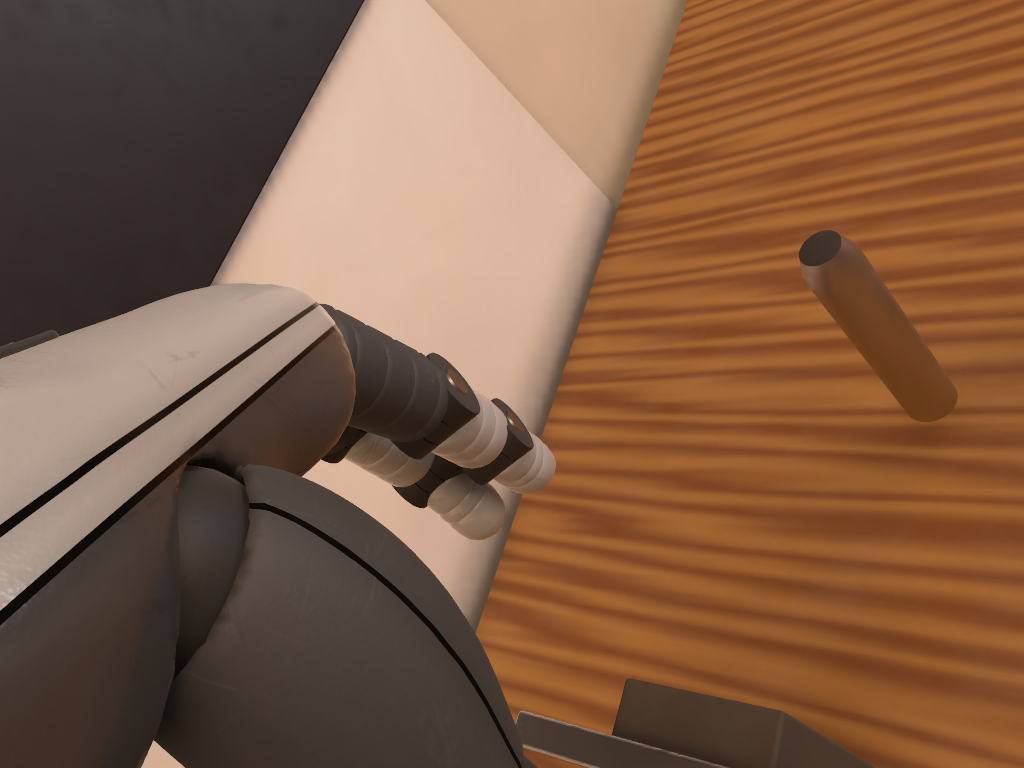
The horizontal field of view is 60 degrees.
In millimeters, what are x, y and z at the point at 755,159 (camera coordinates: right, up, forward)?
(205, 189, 744)

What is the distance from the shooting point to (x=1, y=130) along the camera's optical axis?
474mm

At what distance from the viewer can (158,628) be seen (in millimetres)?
72

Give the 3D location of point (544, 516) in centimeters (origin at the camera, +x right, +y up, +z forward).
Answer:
(2.5, -10.4, 69.2)

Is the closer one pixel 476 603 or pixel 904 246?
pixel 904 246

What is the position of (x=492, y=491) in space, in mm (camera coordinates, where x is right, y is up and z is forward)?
(-5, -26, 215)

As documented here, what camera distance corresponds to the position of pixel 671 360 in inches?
27.09

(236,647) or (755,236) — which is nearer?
(236,647)

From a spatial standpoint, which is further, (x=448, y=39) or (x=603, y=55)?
(x=603, y=55)

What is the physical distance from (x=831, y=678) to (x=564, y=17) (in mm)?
670

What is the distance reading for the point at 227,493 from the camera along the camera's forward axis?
0.09 m

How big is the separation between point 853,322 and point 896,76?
1.199 ft

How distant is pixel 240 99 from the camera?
57.6cm

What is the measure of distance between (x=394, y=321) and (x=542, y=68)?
33.8cm

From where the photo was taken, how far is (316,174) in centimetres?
62.6

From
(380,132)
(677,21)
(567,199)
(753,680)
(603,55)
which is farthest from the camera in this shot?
(677,21)

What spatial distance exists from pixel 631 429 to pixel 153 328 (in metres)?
0.60

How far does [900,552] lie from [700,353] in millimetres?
226

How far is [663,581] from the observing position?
58.8cm

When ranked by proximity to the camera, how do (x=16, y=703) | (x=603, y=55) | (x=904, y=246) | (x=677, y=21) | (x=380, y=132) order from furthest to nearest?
(x=677, y=21)
(x=603, y=55)
(x=380, y=132)
(x=904, y=246)
(x=16, y=703)

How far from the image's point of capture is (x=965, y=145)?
0.61 m

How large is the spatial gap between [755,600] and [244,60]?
0.47m

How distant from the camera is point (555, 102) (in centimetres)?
86.2
